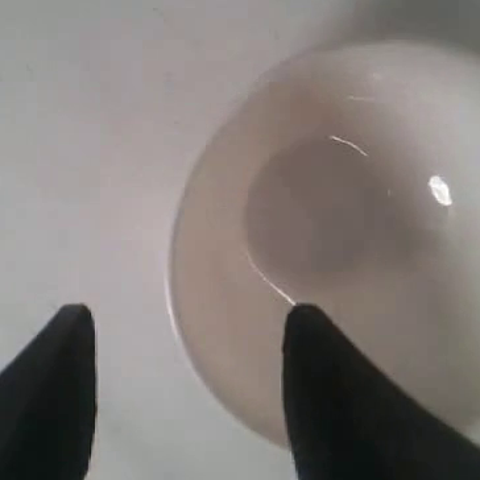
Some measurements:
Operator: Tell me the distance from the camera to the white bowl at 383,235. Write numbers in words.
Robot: twenty-one centimetres
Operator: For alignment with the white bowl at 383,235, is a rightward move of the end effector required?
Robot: yes
